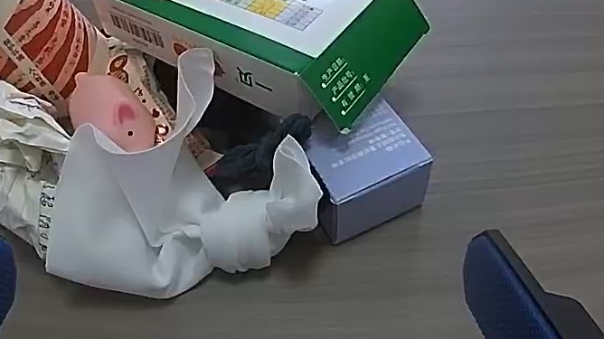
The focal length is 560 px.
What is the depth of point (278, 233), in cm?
20.0
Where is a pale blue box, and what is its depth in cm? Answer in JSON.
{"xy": [373, 176], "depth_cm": 20.2}
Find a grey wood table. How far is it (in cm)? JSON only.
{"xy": [599, 131], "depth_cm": 23.8}
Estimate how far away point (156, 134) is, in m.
0.239
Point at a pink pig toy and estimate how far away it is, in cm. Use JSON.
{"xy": [111, 117], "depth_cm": 22.3}
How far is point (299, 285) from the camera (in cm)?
20.7
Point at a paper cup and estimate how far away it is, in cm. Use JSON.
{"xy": [3, 23], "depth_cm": 22.5}
